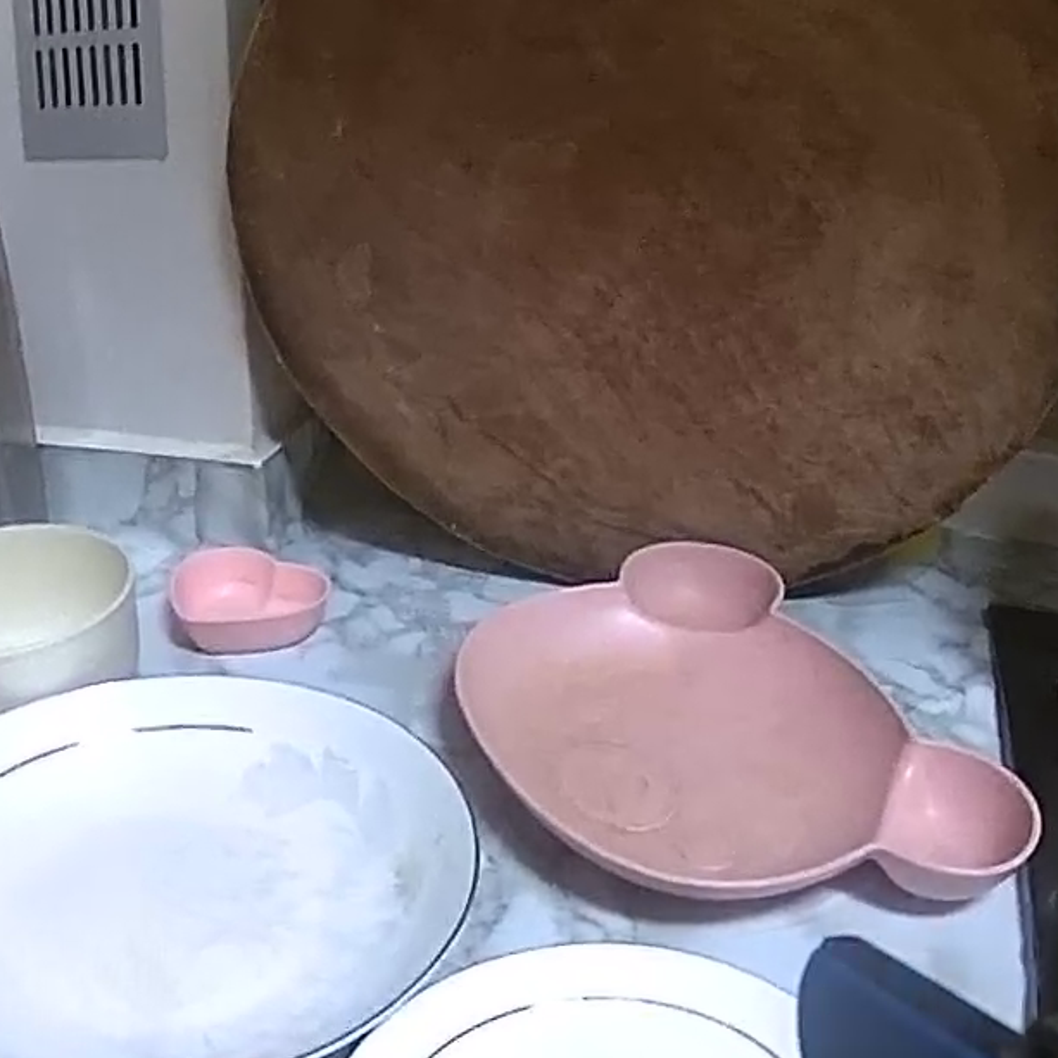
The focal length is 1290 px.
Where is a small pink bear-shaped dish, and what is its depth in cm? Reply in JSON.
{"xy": [240, 601], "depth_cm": 60.7}
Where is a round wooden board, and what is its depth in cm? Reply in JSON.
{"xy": [672, 173], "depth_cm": 50.4}
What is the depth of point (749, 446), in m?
0.564
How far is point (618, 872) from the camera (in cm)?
40.7
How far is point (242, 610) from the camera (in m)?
0.605
